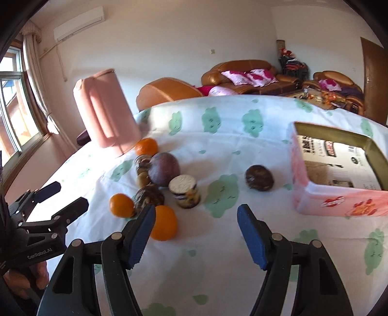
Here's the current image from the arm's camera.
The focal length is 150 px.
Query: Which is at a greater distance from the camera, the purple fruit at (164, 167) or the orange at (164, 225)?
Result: The purple fruit.
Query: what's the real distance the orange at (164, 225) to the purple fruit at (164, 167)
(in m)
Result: 0.08 m.
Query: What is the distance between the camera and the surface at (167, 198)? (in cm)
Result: 20 cm.
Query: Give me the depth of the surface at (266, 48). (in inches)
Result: 102 in.
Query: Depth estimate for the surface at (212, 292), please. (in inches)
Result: 4 in.
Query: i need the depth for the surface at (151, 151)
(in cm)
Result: 28 cm.
